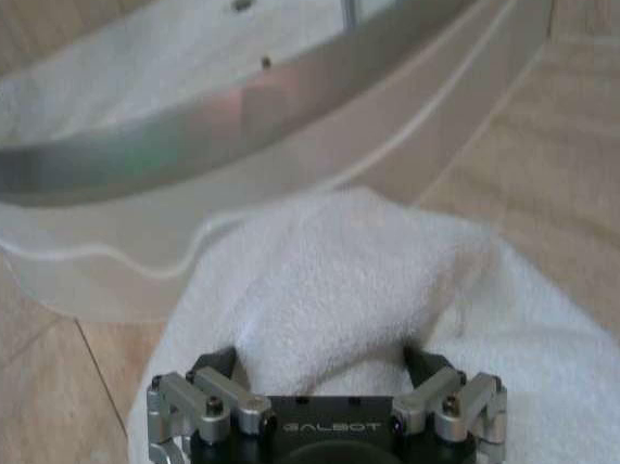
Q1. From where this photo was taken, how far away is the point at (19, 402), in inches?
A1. Close to 17.3 in.

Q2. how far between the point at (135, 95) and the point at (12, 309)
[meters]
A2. 0.343 m

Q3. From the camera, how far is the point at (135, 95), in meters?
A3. I'd estimate 0.667 m.

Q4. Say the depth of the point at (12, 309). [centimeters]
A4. That's 54.5 cm.

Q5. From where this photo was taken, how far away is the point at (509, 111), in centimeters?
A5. The depth is 56.3 cm.

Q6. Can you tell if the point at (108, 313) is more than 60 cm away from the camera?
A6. No.

